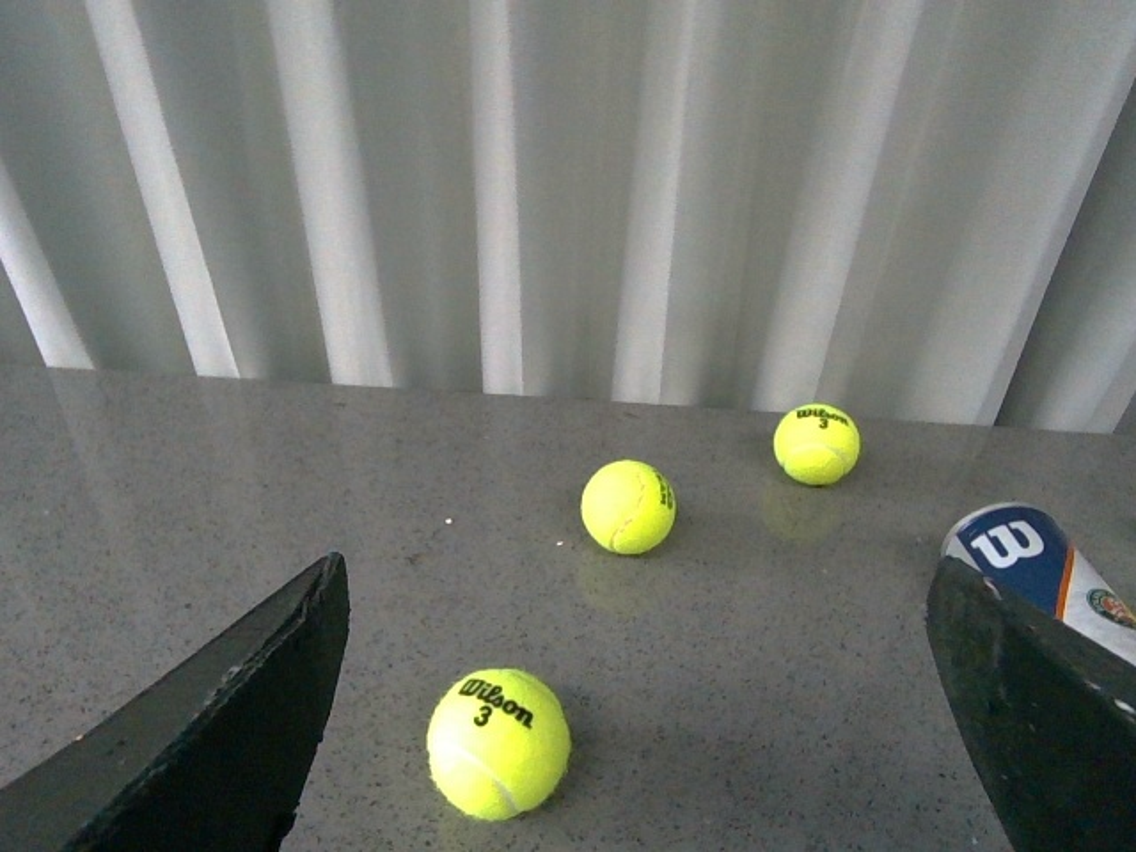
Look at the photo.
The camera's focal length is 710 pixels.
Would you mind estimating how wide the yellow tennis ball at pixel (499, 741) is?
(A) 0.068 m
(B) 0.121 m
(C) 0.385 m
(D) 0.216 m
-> A
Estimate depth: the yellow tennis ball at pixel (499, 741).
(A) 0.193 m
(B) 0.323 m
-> B
